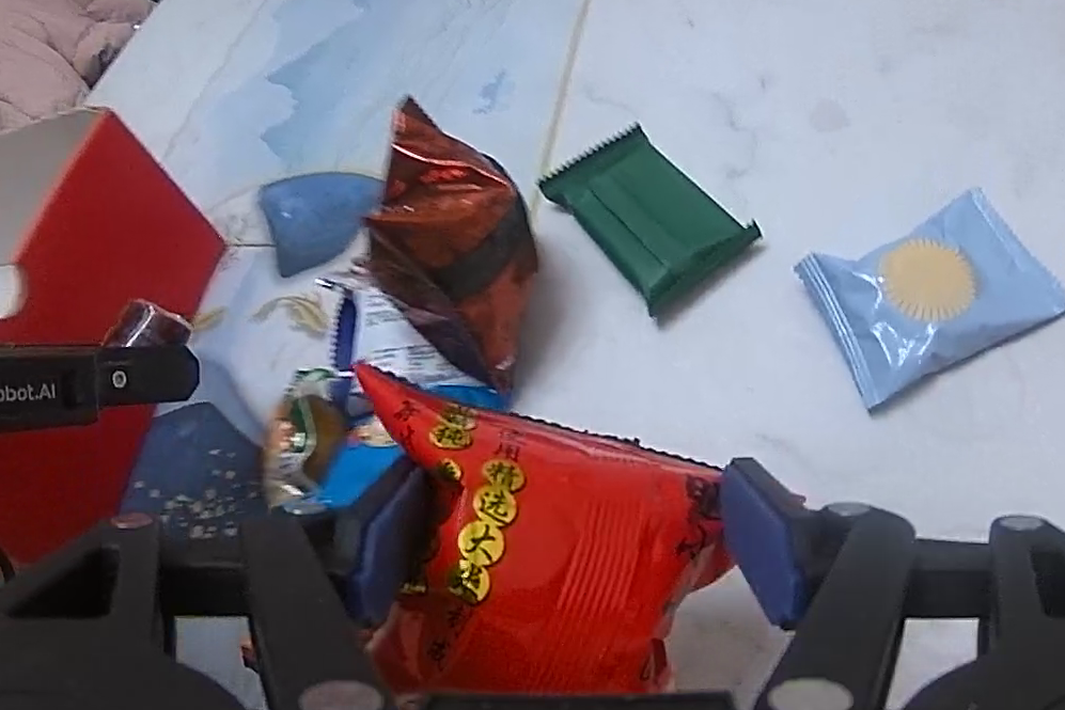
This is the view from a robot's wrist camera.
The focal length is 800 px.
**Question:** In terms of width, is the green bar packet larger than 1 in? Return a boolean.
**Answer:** True

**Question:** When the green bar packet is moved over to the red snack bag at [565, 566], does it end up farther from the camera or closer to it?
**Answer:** Closer

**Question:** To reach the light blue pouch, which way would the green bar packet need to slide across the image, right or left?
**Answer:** Right

